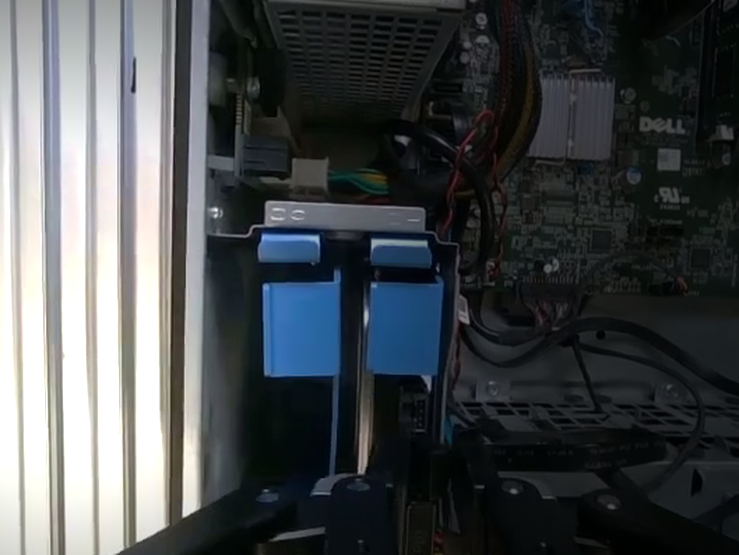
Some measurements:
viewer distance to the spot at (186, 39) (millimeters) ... 135
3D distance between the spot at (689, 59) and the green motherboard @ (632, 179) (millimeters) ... 74
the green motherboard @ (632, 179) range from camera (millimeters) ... 287
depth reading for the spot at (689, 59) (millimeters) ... 292
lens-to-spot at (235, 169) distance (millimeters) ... 161
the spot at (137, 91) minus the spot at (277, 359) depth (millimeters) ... 145
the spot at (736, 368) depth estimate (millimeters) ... 316
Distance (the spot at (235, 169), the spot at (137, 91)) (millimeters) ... 175
